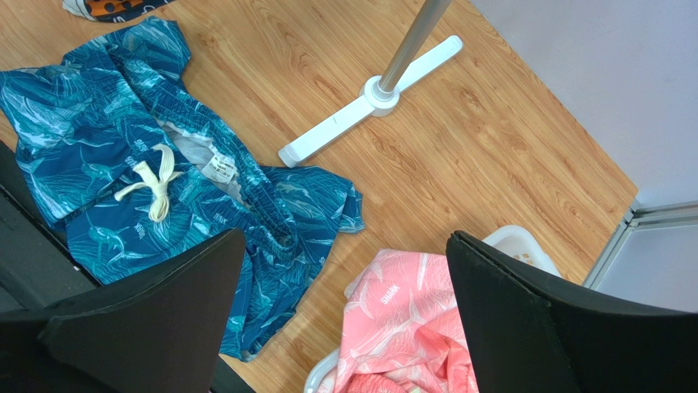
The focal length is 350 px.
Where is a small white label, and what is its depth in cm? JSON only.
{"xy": [219, 170], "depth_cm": 44.2}
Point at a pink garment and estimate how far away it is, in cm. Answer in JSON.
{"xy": [403, 337], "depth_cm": 35.3}
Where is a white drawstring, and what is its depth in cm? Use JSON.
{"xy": [168, 175], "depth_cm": 39.6}
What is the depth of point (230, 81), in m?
0.501
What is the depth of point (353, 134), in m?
0.536
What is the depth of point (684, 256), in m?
0.577
